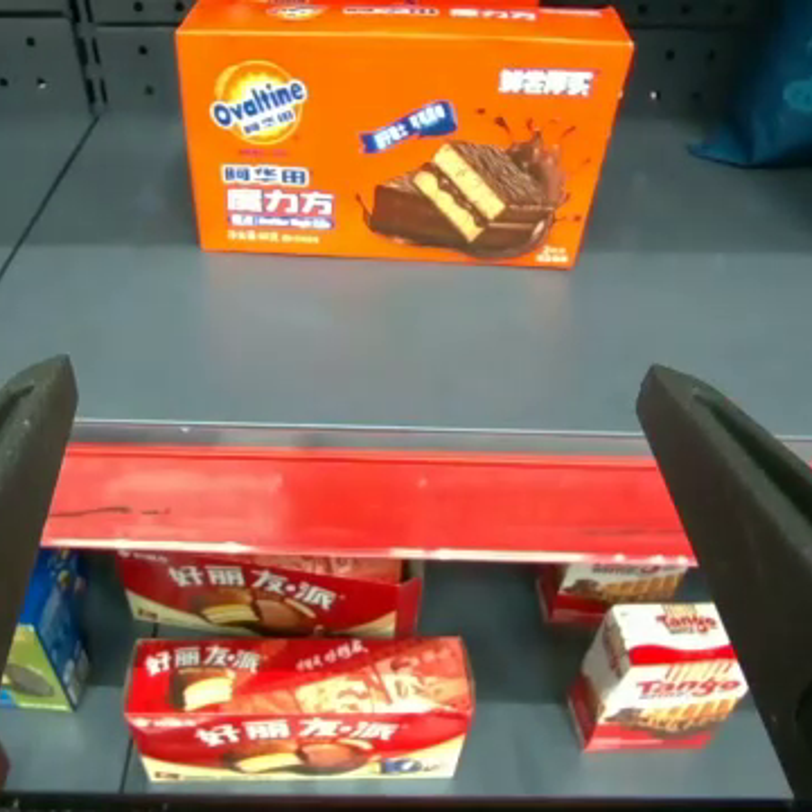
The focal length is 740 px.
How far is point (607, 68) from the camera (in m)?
0.27
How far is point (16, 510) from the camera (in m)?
0.10
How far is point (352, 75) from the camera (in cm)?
28.7
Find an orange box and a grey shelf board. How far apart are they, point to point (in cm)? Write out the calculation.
Orange box: pixel (395, 122), depth ≈ 29.7 cm
Grey shelf board: pixel (310, 348), depth ≈ 29.6 cm
Offset across the image ≈ 9.7 cm
Depth offset = 29.7 - 29.6 = 0.1 cm
Total distance = √(offset across the image² + depth offset²) = √(9.7² + 0.1²) = 9.7 cm
